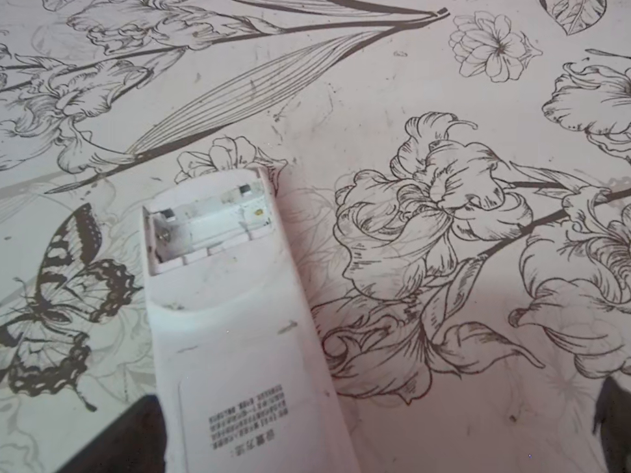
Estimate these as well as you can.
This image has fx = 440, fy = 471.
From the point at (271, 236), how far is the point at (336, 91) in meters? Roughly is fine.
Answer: 0.10
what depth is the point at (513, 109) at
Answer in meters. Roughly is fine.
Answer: 0.22
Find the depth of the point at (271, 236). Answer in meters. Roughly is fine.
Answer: 0.18
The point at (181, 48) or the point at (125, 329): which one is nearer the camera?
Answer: point at (125, 329)
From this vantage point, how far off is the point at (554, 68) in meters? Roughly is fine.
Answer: 0.24
